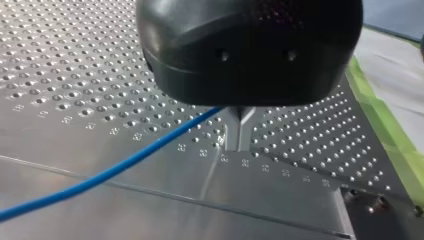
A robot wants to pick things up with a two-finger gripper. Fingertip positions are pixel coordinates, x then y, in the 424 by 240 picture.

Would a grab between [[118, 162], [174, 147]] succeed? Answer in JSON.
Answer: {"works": false, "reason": "slips"}

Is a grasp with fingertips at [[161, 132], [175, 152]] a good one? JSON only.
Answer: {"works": true}

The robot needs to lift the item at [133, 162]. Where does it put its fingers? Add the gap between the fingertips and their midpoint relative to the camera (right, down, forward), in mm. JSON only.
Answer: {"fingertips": [[140, 140], [165, 163]], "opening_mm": 32, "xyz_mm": [-53, 19, 256]}

